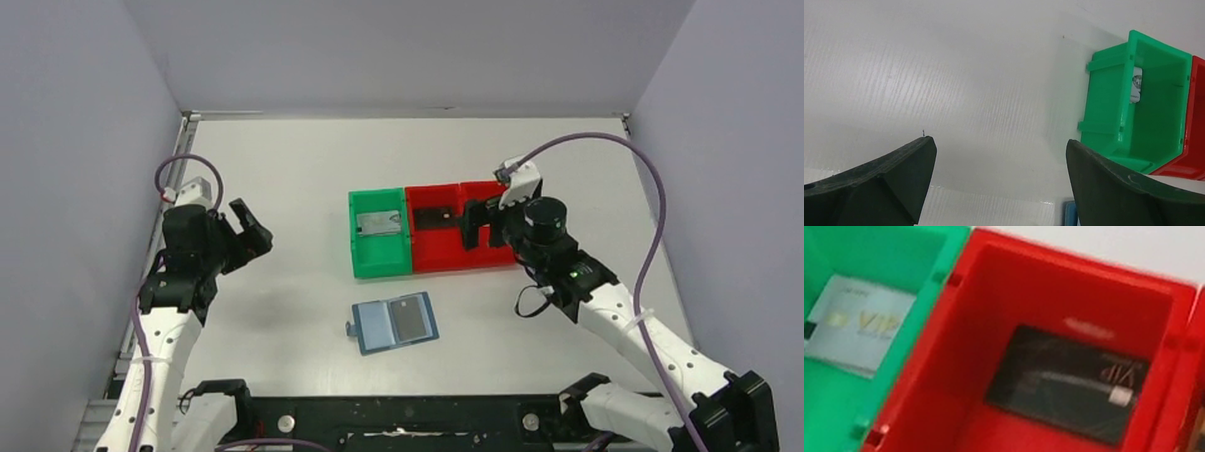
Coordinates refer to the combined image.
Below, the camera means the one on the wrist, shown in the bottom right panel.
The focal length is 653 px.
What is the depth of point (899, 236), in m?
0.35
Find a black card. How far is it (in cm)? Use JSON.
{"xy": [1068, 384], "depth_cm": 37.5}
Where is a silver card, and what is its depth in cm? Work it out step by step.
Pixel: (857, 323)
Edges: (833, 365), (874, 283)
Apparent size = sqrt((874 - 833)**2 + (365 - 283)**2) = 92 px
Real size ~ 5.8 cm
Distance from the camera = focal length * real size / apparent size = 653 * 5.8 / 92 = 41.2 cm
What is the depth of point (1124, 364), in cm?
37.8
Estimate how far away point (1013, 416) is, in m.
0.37
